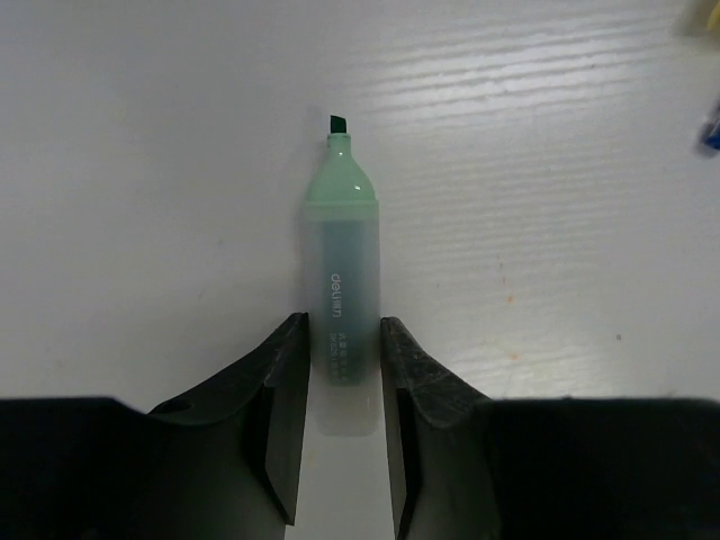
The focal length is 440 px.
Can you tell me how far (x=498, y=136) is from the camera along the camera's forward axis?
149mm

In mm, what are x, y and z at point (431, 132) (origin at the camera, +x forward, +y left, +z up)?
(149, -23, 49)

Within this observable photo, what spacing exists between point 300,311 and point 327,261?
0.085 feet

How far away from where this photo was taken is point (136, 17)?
0.474ft

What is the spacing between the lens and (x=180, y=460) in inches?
1.99

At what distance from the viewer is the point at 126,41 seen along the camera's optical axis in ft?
0.478

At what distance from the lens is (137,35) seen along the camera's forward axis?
0.145 metres

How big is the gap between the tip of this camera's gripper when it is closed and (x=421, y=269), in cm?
3.3

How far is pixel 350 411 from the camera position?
153 mm

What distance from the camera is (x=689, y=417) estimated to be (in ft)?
0.111

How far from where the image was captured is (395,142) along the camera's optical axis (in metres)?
0.149

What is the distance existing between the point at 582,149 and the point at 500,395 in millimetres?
92

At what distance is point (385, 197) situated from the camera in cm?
15.2

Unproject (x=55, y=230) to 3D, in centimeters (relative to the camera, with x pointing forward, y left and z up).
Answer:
(15.5, 11.0, 1.6)

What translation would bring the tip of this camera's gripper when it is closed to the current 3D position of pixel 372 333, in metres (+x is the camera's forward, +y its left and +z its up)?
(0.001, -0.009, -0.003)

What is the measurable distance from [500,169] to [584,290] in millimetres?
53

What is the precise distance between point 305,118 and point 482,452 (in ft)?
0.447

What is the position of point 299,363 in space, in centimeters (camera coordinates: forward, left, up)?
(12.1, 1.7, -2.4)

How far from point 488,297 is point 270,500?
0.102 meters

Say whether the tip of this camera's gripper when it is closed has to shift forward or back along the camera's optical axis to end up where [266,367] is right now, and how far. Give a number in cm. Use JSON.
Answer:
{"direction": "back", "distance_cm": 5.2}

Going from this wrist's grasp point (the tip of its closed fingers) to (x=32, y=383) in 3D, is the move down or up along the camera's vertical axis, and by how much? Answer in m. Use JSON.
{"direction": "down", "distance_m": 0.024}
